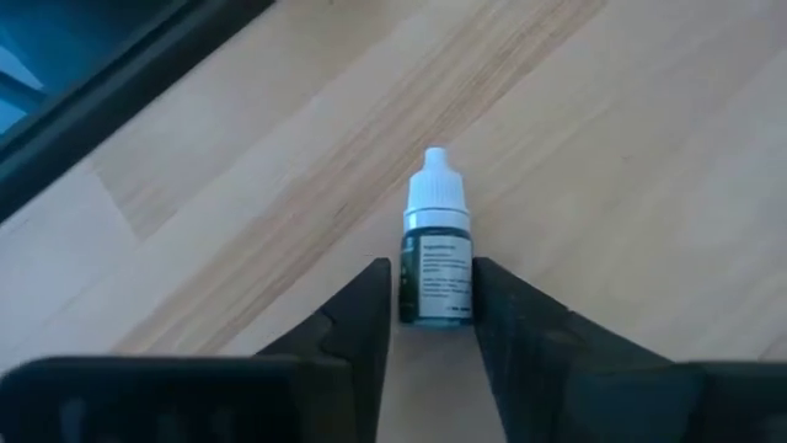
What does the small dark bottle measure across? 1.6 centimeters.
Camera distance of the small dark bottle? 9.3 centimeters.
